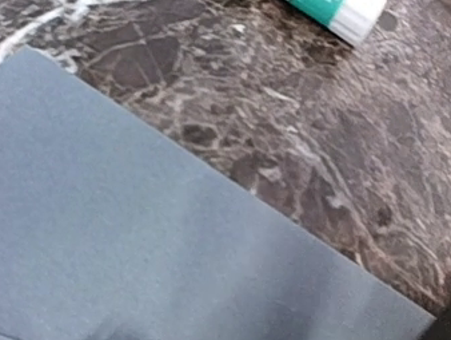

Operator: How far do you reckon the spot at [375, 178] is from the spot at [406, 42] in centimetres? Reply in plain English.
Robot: The distance from the spot at [375, 178] to the spot at [406, 42] is 8.2 centimetres.
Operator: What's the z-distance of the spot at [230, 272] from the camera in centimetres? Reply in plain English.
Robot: Seen from the camera, the spot at [230, 272] lies at a depth of 11.8 centimetres.
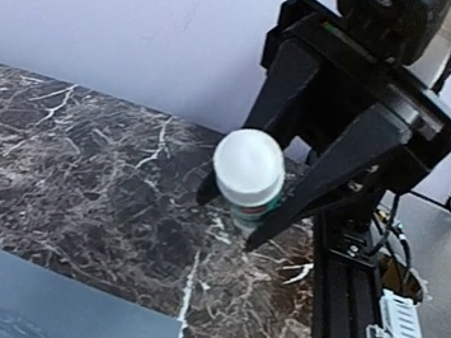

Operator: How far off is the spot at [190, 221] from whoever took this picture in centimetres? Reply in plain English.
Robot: From the lens, the spot at [190, 221] is about 44.7 centimetres away.
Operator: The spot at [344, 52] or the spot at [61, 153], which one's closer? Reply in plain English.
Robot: Checking the spot at [61, 153] against the spot at [344, 52], the one with less depth is the spot at [344, 52].
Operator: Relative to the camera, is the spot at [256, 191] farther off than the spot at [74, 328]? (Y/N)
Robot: N
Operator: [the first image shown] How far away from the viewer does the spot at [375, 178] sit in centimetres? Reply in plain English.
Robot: The depth of the spot at [375, 178] is 15.0 centimetres.
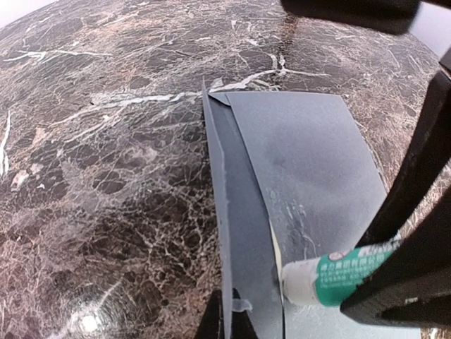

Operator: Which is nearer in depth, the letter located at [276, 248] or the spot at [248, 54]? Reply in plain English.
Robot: Comparing the letter located at [276, 248] with the spot at [248, 54], the nearer to the camera is the letter located at [276, 248].
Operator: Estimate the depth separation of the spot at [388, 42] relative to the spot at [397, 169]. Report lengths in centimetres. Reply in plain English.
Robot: The camera's distance to the spot at [388, 42] is greater than its distance to the spot at [397, 169] by 11.4 centimetres.
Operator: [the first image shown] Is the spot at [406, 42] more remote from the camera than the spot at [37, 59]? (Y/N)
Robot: Y
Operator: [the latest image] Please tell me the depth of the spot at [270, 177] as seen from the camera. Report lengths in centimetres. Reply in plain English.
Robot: The depth of the spot at [270, 177] is 13.3 centimetres.
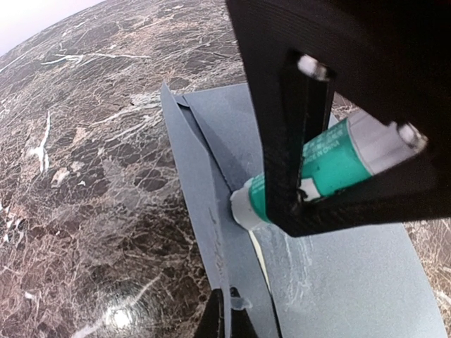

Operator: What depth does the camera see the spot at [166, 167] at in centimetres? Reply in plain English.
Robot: Seen from the camera, the spot at [166, 167] lies at a depth of 13.9 centimetres.
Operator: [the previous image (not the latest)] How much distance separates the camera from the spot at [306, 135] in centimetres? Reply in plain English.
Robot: Looking through the camera, the spot at [306, 135] is about 15.0 centimetres away.
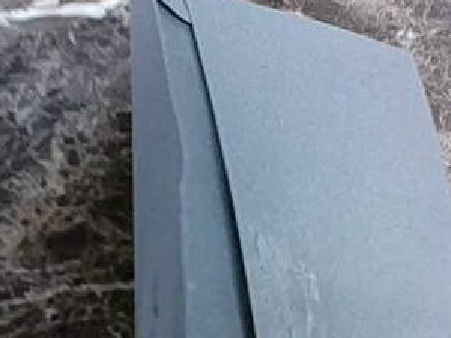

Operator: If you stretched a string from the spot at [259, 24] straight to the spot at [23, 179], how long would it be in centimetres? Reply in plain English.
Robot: A straight line from the spot at [259, 24] to the spot at [23, 179] would be 8.0 centimetres long.
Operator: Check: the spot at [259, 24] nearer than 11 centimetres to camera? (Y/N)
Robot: N
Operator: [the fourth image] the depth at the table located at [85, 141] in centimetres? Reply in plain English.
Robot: Relative to the camera, the table located at [85, 141] sits at a depth of 15.5 centimetres.
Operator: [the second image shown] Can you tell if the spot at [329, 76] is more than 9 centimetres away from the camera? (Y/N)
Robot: Y
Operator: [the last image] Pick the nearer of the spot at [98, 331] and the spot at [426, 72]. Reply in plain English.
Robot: Of the spot at [98, 331] and the spot at [426, 72], the lower depth value goes to the spot at [98, 331].
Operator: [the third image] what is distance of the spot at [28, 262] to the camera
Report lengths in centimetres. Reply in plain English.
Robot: Along the camera's viewing axis, the spot at [28, 262] is 9.8 centimetres out.
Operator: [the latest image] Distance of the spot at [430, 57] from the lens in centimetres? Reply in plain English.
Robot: The picture puts the spot at [430, 57] at a depth of 22.5 centimetres.
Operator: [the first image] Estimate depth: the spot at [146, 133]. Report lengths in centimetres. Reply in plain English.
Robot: The spot at [146, 133] has a depth from the camera of 13.0 centimetres.
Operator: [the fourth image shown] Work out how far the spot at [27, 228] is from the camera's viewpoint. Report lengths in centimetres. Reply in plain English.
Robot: The depth of the spot at [27, 228] is 12.2 centimetres.
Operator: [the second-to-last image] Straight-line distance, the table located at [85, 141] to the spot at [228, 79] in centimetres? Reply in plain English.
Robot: distance from the table located at [85, 141] to the spot at [228, 79] is roughly 11.6 centimetres
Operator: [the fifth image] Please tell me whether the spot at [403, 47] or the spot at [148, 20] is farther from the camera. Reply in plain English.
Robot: Of the spot at [403, 47] and the spot at [148, 20], the camera is farther from the spot at [403, 47].
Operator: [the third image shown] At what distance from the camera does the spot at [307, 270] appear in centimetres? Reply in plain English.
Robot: The camera sees the spot at [307, 270] at a depth of 8.8 centimetres.
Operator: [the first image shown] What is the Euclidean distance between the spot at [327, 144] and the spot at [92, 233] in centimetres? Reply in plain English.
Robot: The spot at [327, 144] and the spot at [92, 233] sit about 8.1 centimetres from each other.
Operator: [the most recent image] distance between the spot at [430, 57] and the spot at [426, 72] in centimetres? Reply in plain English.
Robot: The distance from the spot at [430, 57] to the spot at [426, 72] is 1.4 centimetres.
